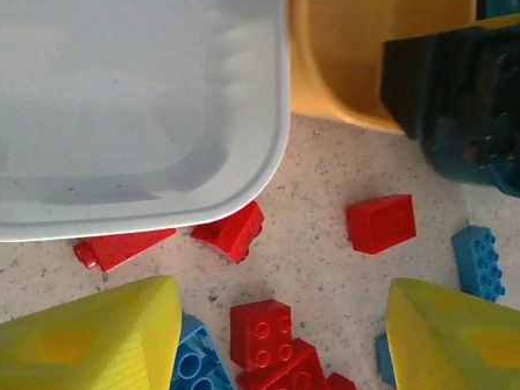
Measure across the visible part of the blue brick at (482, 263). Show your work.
Actual size: about 3.4 cm
Edges: (457, 268), (497, 261)
Apparent size = sqrt((497 - 457)^2 + (268 - 261)^2) = 41 px
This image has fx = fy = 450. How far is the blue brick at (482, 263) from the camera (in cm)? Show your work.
Depth = focal length * actual size / apparent size = 450 * 3.4 / 41 = 37.3 cm
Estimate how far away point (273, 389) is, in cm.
26.0
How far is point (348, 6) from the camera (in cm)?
32.7
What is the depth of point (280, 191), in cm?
29.6
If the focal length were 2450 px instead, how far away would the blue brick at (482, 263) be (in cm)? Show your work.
Depth = focal length * actual size / apparent size = 2450 * 3.4 / 41 = 203.2 cm
